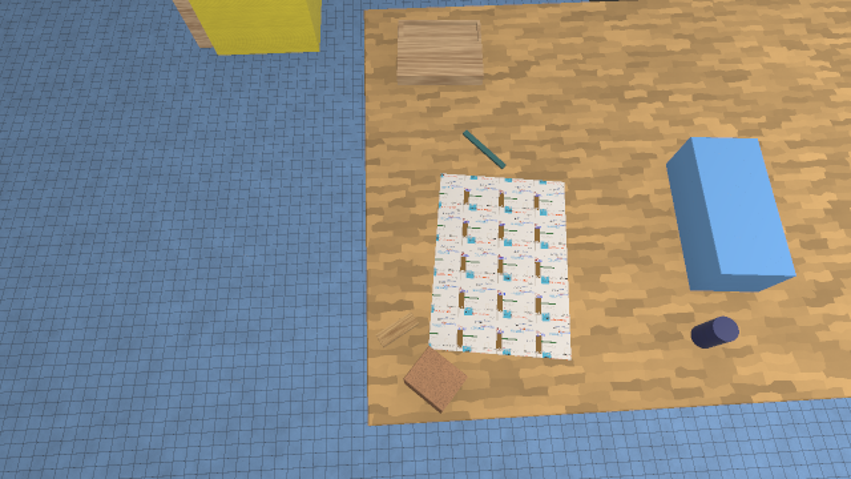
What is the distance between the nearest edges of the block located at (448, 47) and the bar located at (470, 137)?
4.0 inches
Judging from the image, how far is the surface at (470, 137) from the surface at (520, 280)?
10.6 inches
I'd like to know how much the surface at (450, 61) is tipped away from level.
0 deg
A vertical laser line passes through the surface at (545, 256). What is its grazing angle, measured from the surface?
90 deg
